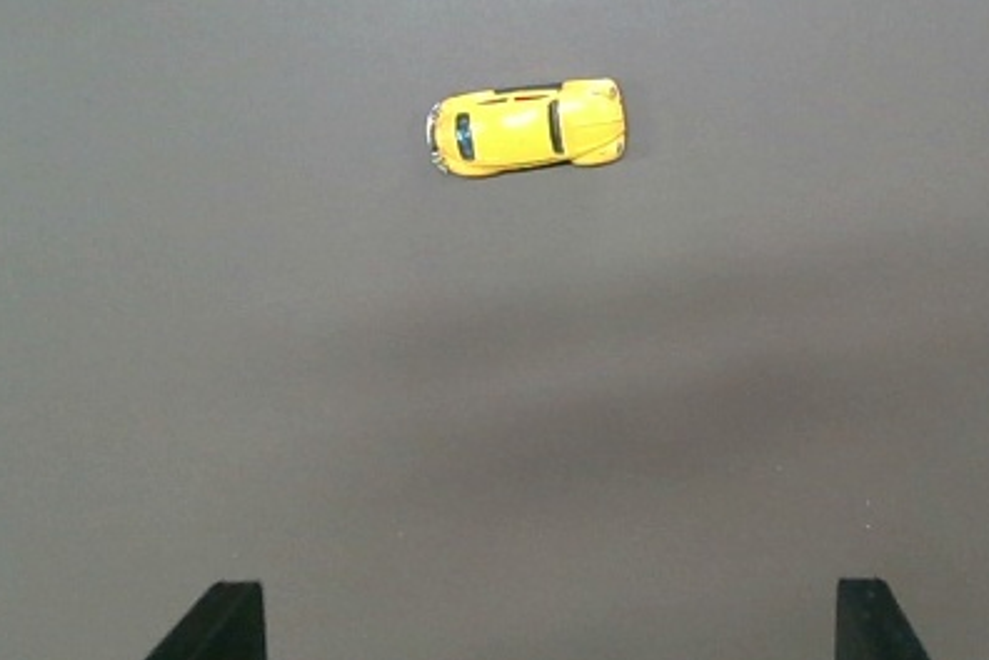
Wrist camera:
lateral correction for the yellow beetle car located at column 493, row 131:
Left
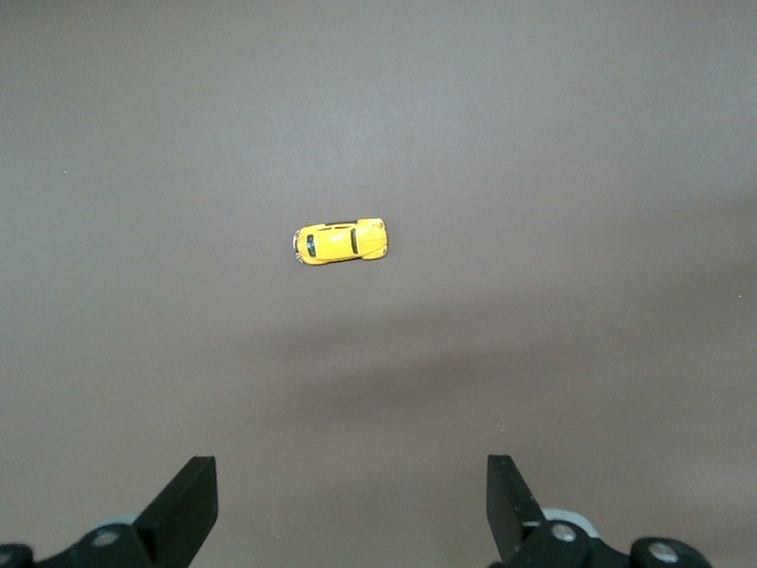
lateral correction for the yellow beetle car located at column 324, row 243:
Left
